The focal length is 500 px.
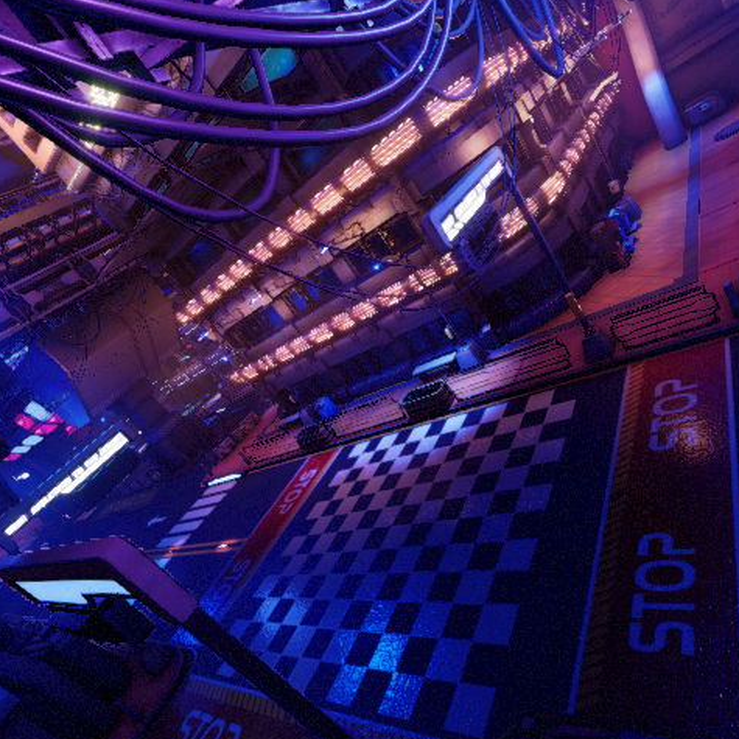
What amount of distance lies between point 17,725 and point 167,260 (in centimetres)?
2208

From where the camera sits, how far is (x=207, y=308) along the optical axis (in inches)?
1155

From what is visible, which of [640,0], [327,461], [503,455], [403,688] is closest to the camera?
[403,688]

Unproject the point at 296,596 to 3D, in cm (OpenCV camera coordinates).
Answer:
(-238, 749, 1585)

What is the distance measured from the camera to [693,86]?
30747 mm

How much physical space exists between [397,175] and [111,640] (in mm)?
17783

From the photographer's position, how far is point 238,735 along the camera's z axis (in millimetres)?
12232

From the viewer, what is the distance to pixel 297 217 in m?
21.9

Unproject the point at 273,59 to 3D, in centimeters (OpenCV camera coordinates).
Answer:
(-359, -1161, 2027)

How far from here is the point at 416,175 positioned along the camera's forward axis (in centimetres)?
1953

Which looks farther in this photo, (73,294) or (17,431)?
(17,431)

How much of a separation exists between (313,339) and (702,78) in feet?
91.9

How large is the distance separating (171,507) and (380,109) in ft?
92.7

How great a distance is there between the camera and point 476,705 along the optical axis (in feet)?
29.3

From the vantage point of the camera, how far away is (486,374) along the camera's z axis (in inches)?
802

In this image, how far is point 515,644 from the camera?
9.48 m

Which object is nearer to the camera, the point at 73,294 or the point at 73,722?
the point at 73,722

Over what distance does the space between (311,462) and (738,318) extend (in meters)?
18.5

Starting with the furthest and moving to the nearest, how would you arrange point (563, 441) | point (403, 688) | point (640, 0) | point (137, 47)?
point (640, 0) → point (563, 441) → point (403, 688) → point (137, 47)

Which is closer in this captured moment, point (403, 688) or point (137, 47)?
point (137, 47)

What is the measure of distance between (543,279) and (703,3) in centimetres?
2179

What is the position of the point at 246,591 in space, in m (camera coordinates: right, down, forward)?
(-4.57, 8.37, 18.18)

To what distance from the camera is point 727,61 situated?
96.6 ft
